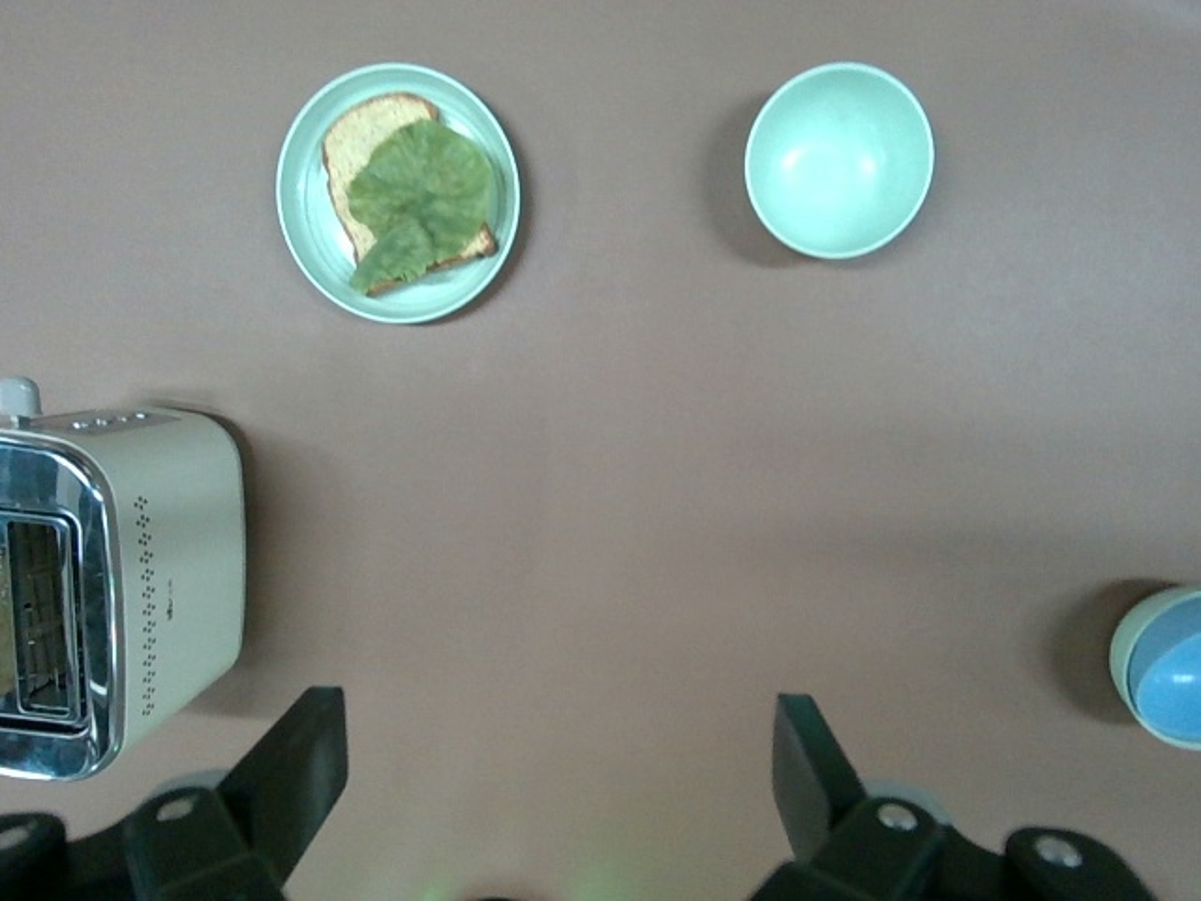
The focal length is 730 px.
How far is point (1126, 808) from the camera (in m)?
0.649
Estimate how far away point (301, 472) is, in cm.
64.9
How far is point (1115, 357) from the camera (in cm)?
58.6
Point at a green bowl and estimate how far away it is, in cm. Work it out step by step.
Location: (839, 145)
Edges: (839, 62), (839, 258)
Size in pixels = 258 - 62 = 196 px
Physical size ~ 13.8 cm
Depth = focal length * physical size / size in pixels = 730 * 13.8 / 196 = 51.4 cm
